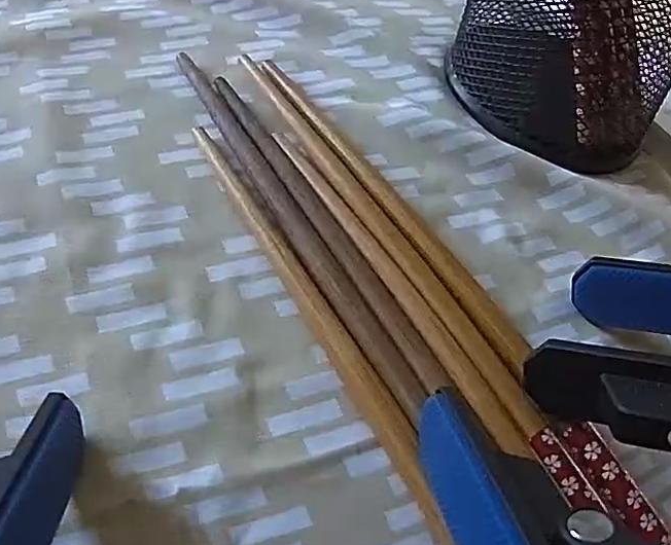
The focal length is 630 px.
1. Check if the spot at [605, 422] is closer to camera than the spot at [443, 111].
Yes.
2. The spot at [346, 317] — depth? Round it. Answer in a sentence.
The depth is 15 cm.
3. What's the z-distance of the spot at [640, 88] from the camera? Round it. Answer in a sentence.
It's about 18 cm away.
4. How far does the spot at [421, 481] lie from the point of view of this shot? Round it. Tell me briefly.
13 cm from the camera.
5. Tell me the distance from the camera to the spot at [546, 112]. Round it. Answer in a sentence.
It's 19 cm away.
